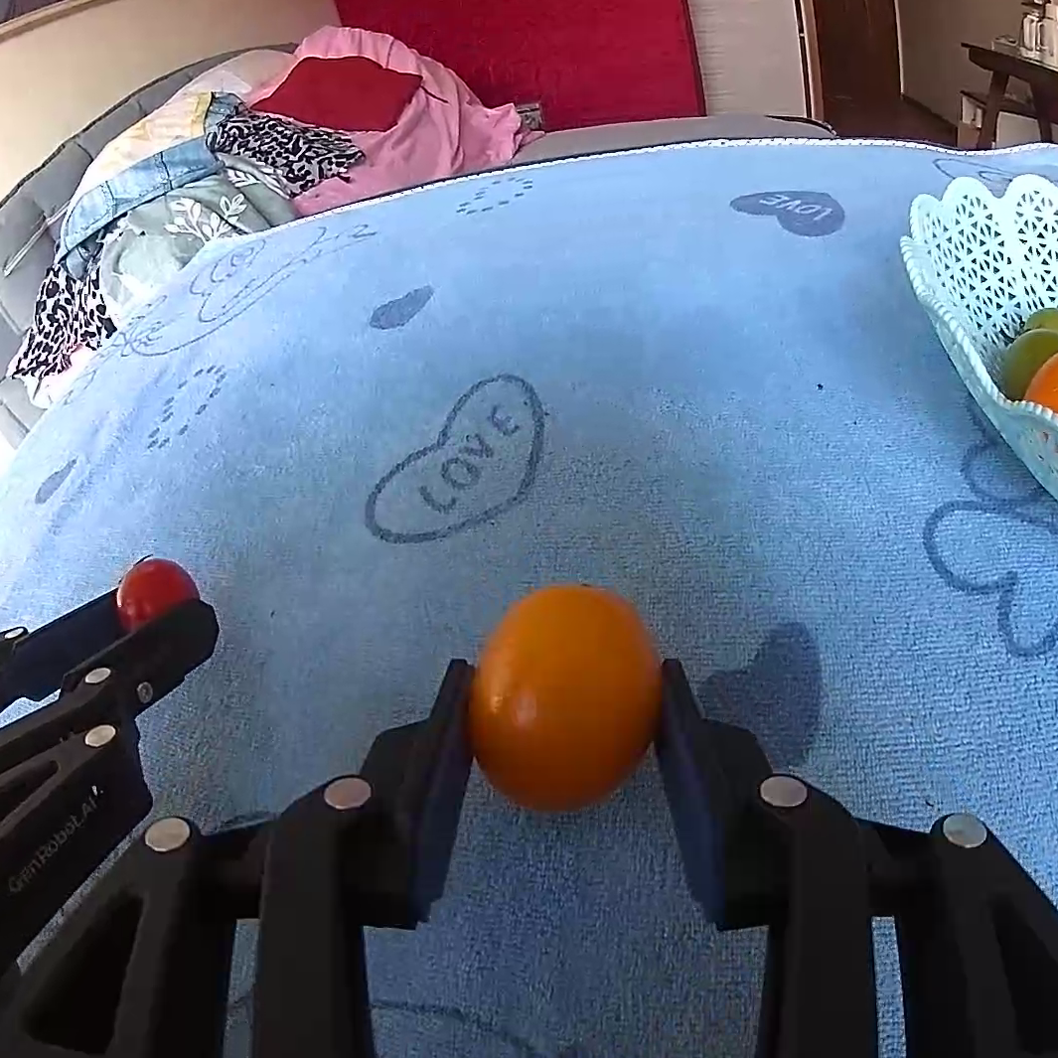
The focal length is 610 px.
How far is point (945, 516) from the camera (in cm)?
15.0
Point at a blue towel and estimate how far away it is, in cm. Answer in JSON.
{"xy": [717, 410], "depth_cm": 19.8}
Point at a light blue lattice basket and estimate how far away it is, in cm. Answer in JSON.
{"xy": [982, 257], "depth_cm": 17.8}
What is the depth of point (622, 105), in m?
2.409
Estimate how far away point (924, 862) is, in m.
0.063
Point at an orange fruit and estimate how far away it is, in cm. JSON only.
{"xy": [563, 706], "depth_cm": 9.9}
